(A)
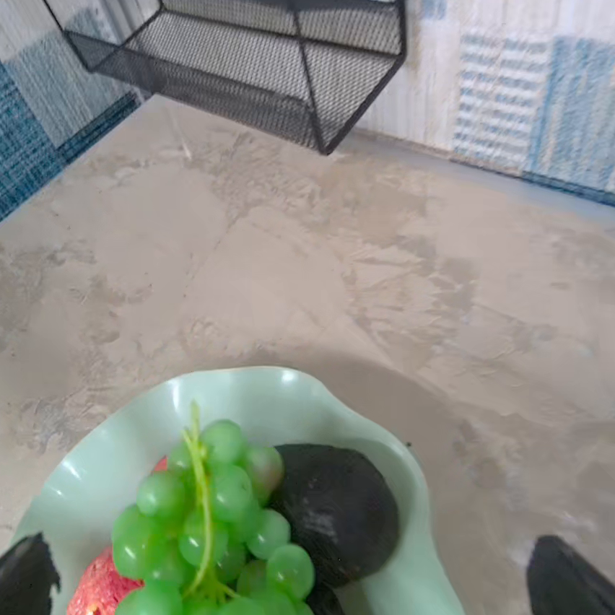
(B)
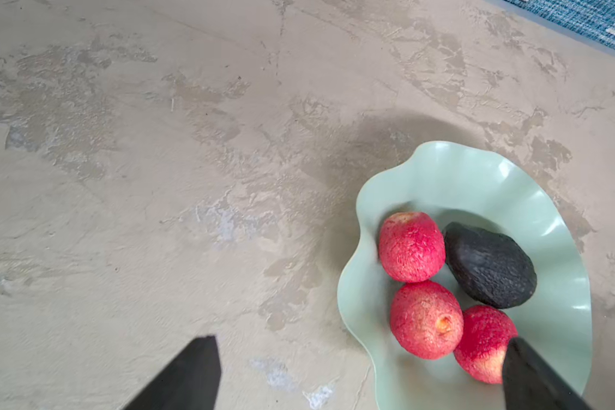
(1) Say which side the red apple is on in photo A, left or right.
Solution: left
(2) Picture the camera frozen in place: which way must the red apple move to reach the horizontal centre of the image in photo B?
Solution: left
